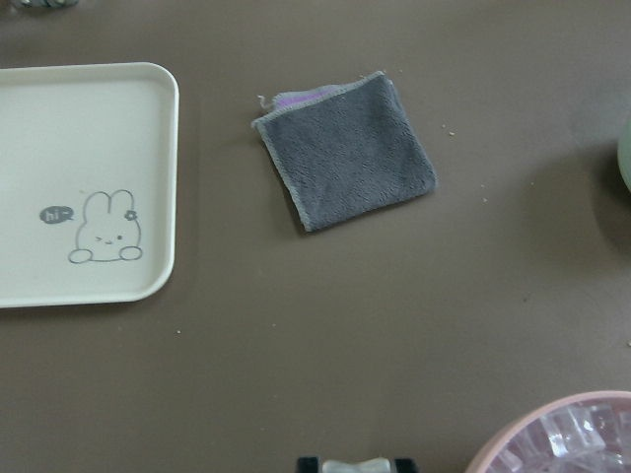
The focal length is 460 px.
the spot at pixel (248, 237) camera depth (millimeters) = 404
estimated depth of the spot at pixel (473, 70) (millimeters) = 456
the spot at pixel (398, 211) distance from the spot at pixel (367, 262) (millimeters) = 55
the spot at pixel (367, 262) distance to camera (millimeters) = 392
